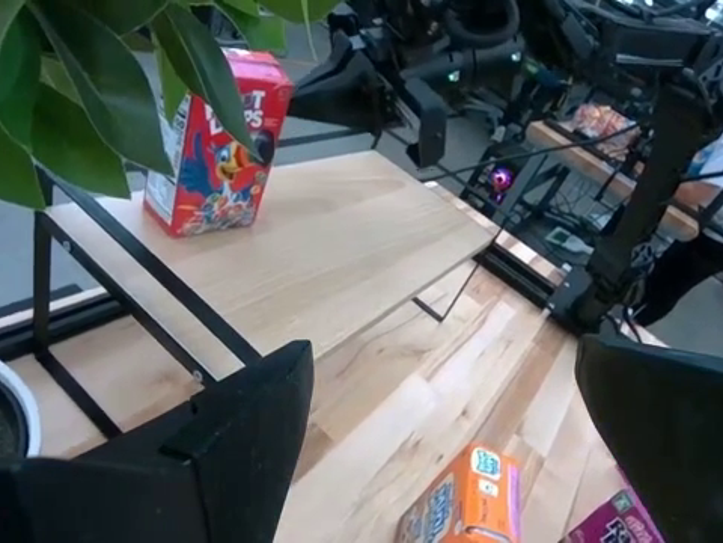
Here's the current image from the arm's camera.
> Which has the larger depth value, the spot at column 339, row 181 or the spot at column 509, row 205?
The spot at column 509, row 205.
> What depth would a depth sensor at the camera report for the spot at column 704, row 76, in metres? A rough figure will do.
Approximately 0.48 m.
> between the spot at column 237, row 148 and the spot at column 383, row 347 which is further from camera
The spot at column 383, row 347.
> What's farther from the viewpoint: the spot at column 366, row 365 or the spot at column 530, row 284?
The spot at column 530, row 284.
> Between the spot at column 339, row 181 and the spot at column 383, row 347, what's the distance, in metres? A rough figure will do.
Approximately 0.20 m.
